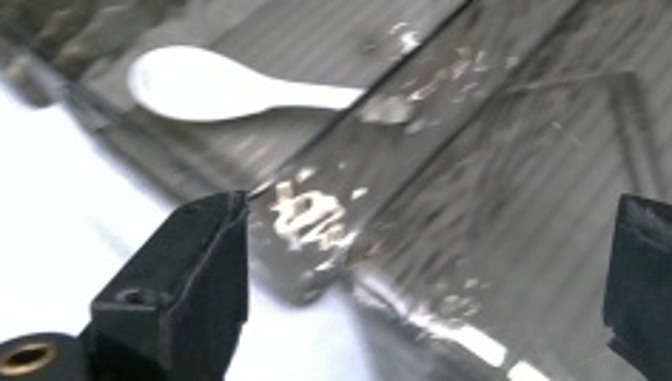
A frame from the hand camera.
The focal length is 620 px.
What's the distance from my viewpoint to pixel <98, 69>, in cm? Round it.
Its depth is about 34cm.
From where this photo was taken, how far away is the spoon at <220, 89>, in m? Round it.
About 0.30m from the camera.
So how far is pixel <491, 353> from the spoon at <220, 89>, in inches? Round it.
They're about 7in apart.
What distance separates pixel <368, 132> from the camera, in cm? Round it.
Maybe 21cm.
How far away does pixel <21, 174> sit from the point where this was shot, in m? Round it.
Roughly 0.31m from the viewpoint.
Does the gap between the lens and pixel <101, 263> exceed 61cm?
no
